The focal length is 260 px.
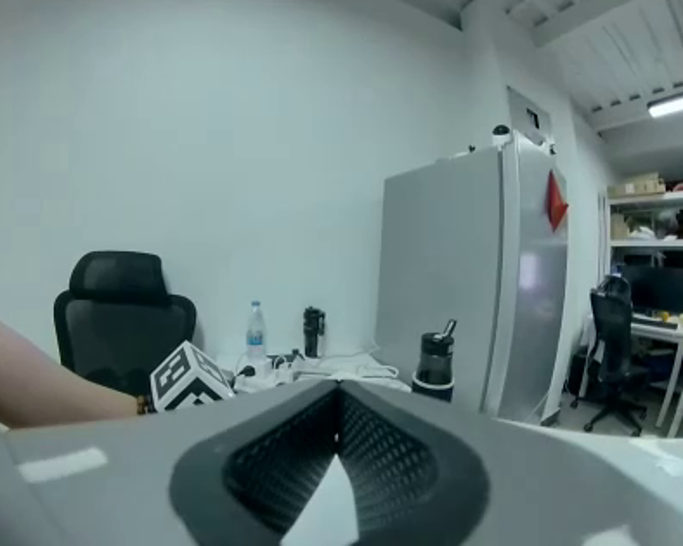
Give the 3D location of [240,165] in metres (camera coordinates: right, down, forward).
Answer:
(-0.389, -0.406, 0.908)

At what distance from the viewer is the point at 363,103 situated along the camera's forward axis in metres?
1.046

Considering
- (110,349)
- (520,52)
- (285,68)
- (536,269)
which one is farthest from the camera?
(520,52)

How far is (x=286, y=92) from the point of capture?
93.1 centimetres

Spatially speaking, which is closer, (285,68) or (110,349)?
(110,349)

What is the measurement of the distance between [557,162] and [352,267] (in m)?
1.472

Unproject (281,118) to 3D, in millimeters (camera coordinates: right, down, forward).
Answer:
(-245, -622, 938)

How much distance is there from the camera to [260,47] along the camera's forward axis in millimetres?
864

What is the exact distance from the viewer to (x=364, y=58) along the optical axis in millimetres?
1025

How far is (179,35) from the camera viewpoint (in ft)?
2.419

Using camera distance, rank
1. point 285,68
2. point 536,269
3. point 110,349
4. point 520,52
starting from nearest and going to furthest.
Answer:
point 536,269 < point 110,349 < point 285,68 < point 520,52

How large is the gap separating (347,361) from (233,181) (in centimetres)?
82.7

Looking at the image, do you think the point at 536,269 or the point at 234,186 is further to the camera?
the point at 234,186

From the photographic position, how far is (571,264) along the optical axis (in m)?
1.399

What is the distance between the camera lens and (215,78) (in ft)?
2.712

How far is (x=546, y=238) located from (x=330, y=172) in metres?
0.824

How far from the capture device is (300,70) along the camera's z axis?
935 mm

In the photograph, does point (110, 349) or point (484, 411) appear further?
point (110, 349)

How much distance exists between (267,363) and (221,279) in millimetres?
367

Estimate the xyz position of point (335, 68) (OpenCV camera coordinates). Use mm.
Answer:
(-29, -928, 985)

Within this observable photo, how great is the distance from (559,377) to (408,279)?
1595 mm

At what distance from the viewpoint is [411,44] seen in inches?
43.45

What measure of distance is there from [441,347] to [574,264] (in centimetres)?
165.8
